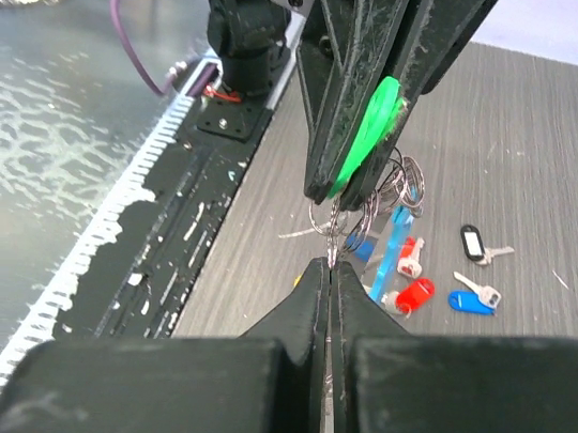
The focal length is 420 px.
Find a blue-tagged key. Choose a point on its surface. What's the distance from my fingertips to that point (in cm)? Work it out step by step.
Where the fingertips would meet: pixel (330, 270), depth ≈ 14.9 cm
Blue-tagged key: pixel (462, 300), depth ≈ 43.0 cm
Forward = object depth − fingertip depth = 43.0 − 14.9 = 28.1 cm
Right of the fingertips ≈ 13.1 cm
Down from the fingertips ≈ 6.5 cm
Straight-line distance = √(forward² + right² + down²) = √(28.1² + 13.1² + 6.5²) = 31.7 cm
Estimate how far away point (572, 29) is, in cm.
71.1
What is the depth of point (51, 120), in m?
0.510
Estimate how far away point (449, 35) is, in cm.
12.1
